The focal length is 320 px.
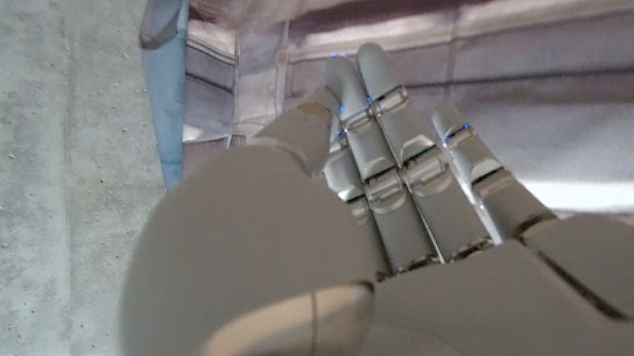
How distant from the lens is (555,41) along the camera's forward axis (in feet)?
0.908

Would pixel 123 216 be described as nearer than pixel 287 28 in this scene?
No

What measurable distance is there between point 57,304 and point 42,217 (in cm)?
17.0

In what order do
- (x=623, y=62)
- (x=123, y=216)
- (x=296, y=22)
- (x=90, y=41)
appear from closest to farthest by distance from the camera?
(x=623, y=62)
(x=296, y=22)
(x=90, y=41)
(x=123, y=216)

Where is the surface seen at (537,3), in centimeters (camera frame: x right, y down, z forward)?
(21.9, -15.9, 29.3)

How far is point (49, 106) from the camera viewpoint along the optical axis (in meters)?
0.676

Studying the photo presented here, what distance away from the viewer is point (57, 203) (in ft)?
2.318

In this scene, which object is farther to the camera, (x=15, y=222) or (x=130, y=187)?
(x=130, y=187)

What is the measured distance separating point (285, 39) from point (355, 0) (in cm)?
15.0

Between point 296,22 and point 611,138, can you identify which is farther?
point 296,22

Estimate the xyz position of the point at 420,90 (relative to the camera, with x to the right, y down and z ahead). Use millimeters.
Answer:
(128, -98, 380)

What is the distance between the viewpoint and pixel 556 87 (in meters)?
0.270

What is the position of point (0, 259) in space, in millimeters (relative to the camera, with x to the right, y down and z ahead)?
(-550, 135, 663)

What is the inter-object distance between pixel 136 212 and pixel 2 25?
371 millimetres

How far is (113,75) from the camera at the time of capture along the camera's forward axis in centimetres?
73.6

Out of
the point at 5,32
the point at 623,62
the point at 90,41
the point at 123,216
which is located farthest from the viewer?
the point at 123,216

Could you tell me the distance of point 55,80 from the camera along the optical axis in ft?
2.216

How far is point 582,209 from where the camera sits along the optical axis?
0.862 ft

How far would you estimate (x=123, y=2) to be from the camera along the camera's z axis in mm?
728

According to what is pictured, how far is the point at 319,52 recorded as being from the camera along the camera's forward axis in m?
0.501

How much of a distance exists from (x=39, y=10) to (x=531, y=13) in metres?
0.776

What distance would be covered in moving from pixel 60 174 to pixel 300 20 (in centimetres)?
53.9

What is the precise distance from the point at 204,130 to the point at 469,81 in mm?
580
